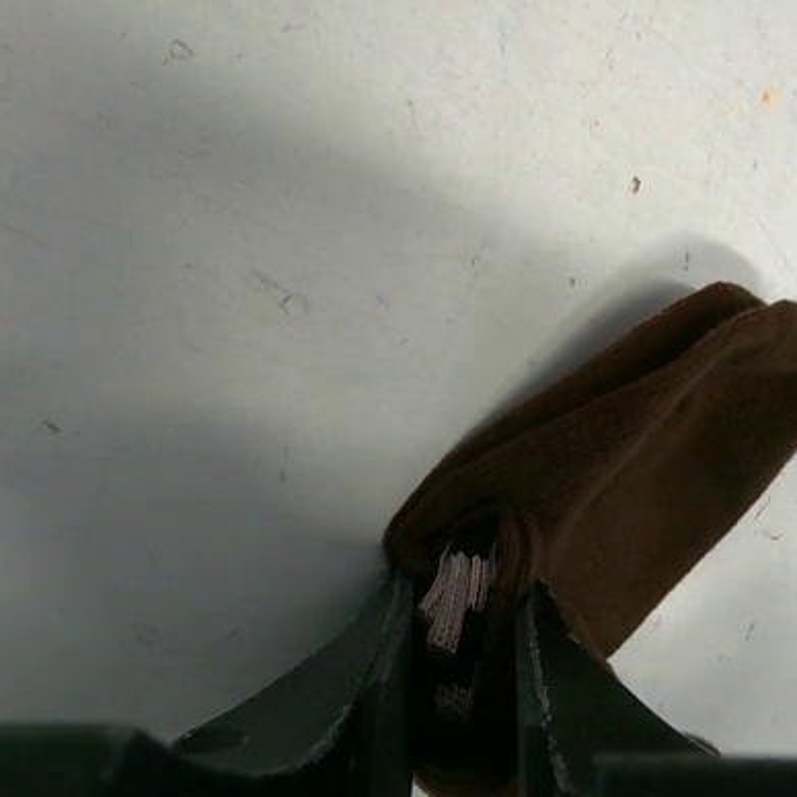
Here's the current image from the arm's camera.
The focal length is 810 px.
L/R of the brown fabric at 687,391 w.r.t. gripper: right
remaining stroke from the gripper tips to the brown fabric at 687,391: 33 mm
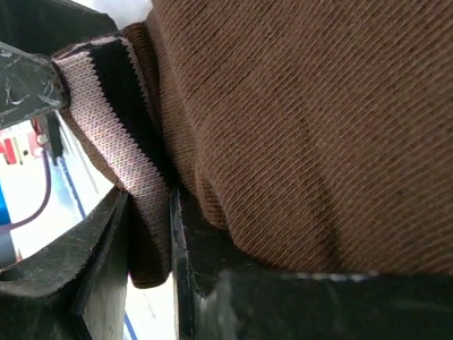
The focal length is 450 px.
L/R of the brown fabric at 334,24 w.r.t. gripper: right
